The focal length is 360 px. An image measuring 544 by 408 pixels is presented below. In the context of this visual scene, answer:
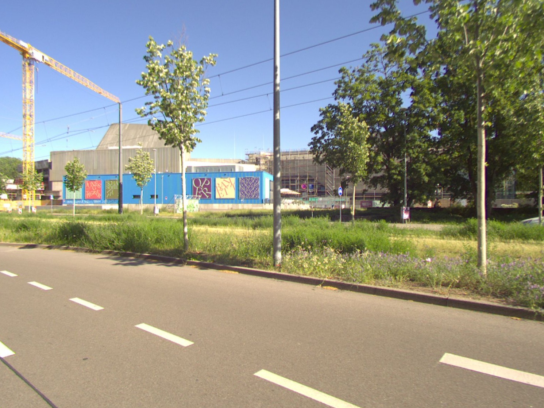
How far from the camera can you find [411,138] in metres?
28.3

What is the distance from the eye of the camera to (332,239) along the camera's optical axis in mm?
8325

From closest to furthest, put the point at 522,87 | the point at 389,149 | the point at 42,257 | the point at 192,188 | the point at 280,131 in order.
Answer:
the point at 522,87
the point at 280,131
the point at 42,257
the point at 389,149
the point at 192,188

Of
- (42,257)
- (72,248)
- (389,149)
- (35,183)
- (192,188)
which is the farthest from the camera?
(192,188)

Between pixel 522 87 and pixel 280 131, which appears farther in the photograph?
pixel 280 131

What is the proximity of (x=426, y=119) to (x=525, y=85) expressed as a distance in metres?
25.9

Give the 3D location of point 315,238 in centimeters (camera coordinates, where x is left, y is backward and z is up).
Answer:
(-102, -872, -81)

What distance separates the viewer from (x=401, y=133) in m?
28.8

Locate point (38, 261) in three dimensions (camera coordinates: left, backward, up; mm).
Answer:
(6541, -9862, -1567)

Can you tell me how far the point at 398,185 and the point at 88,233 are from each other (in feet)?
80.5

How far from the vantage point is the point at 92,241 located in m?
12.8

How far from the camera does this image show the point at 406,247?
783 centimetres

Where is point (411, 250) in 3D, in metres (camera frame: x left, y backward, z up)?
(-2.80, -7.54, -0.90)

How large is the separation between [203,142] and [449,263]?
22.2ft

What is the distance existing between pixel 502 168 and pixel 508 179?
14.6 ft

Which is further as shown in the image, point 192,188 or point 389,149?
point 192,188

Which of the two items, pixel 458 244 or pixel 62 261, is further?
pixel 458 244

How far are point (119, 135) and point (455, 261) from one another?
2965 centimetres

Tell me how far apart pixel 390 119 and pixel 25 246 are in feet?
85.0

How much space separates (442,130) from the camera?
31.4 m

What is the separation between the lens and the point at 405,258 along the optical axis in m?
7.10

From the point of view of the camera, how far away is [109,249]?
10.8m

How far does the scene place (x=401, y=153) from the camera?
94.1ft
